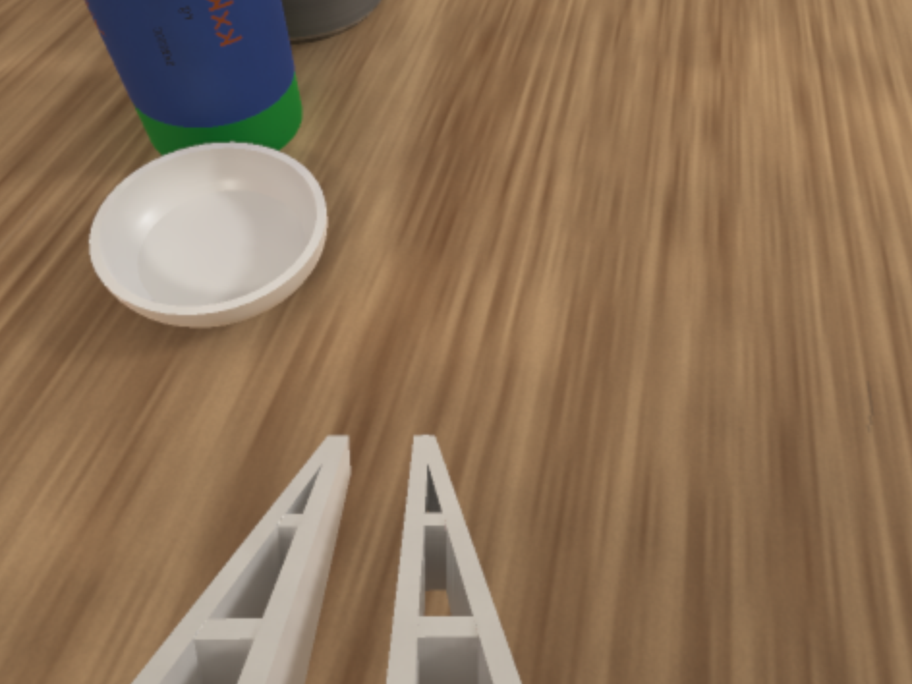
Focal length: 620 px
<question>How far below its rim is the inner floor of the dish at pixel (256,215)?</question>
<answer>10mm</answer>
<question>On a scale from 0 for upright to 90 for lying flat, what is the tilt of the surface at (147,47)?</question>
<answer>0 deg</answer>
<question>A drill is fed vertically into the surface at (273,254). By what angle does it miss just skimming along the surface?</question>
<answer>90 deg</answer>
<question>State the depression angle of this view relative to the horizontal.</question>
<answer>59 deg</answer>
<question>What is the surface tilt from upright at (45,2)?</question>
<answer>90 deg</answer>
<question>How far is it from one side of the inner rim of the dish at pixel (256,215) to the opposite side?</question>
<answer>48mm</answer>
